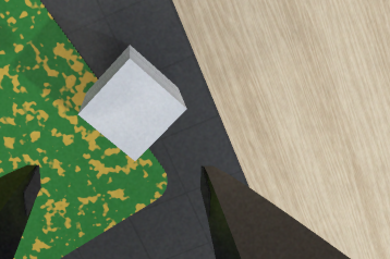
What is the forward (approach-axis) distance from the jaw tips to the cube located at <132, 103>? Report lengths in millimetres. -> 49 mm.
